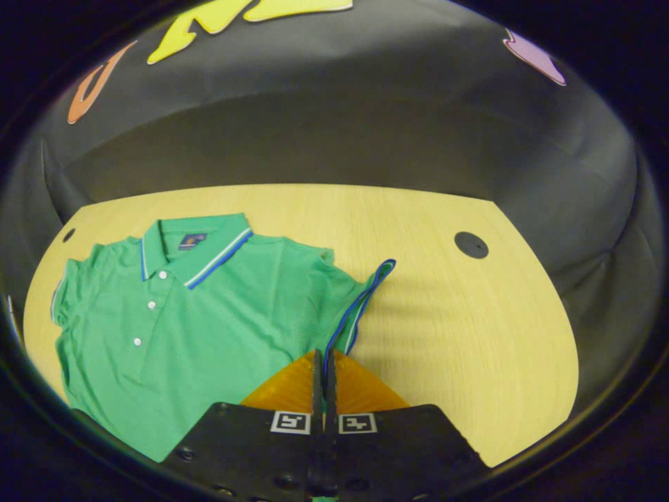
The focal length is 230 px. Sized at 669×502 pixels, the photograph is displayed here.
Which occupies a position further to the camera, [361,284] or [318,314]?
[361,284]

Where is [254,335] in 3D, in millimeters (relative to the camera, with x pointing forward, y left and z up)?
(168, 68, -80)

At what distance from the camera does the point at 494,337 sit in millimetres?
169

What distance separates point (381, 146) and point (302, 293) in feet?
0.84

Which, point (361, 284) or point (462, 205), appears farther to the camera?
point (462, 205)

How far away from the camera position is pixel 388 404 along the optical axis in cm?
7.5

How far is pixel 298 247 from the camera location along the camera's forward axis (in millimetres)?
248

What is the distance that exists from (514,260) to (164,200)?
60.6 centimetres

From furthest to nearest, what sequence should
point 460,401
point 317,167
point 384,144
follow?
point 317,167, point 384,144, point 460,401

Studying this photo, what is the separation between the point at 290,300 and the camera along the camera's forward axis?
7.80 inches

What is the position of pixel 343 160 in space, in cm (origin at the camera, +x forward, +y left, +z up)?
(31.9, -1.4, 15.7)

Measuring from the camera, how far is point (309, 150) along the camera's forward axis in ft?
0.99

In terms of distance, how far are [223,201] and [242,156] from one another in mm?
88

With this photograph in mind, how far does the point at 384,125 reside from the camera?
0.840 ft

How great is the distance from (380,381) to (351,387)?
1.7 centimetres

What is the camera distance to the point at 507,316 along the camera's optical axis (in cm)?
18.4

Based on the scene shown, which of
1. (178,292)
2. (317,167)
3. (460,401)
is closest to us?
(460,401)

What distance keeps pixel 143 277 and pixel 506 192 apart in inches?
23.82

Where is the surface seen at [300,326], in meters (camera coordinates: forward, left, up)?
(0.178, 0.028, -0.072)

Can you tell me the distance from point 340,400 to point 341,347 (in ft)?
0.26

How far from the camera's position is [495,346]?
16.1cm

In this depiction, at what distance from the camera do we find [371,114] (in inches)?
9.55

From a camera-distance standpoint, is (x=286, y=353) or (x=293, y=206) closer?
(x=286, y=353)
